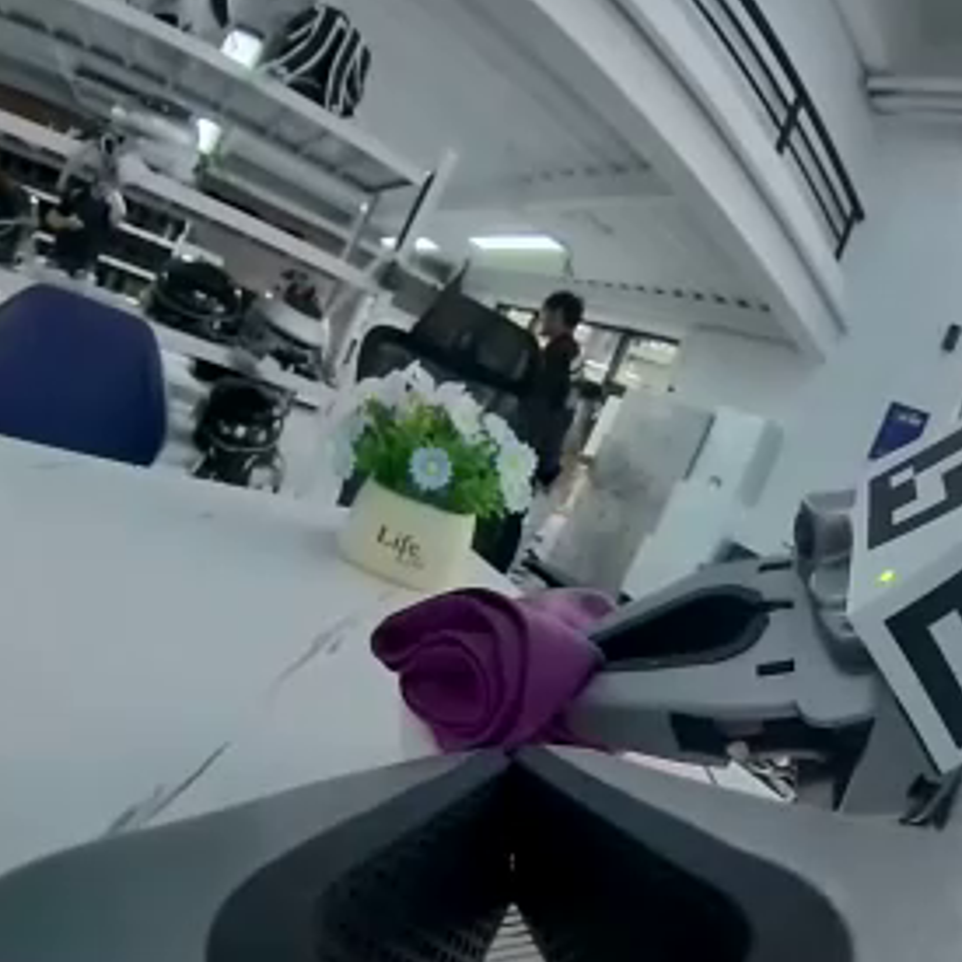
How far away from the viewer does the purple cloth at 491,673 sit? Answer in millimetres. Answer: That's 178 millimetres.
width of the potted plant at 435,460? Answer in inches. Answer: Around 7.2 inches, I'd say.
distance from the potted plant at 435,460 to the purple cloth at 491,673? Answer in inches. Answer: The distance is about 10.6 inches.
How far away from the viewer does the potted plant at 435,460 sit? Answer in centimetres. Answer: The camera is 42.7 centimetres from the potted plant at 435,460.
